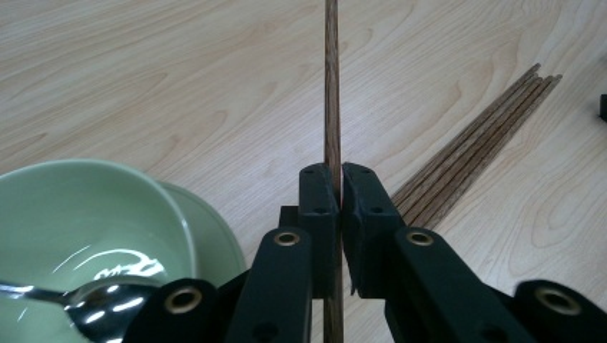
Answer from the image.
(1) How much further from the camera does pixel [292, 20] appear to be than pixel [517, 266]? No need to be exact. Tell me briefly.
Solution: With pixel [517, 266] set to zero depth, pixel [292, 20] sits at 94 millimeters.
